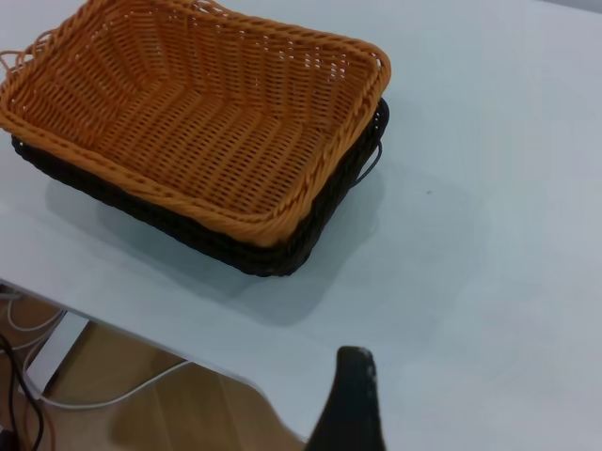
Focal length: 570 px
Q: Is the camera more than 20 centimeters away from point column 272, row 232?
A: Yes
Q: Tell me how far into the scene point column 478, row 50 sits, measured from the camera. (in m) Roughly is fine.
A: 0.67
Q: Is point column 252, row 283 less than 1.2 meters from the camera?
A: Yes
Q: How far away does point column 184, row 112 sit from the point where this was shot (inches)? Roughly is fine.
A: 23
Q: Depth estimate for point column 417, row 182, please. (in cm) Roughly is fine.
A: 57
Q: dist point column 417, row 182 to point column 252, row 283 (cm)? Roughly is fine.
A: 19
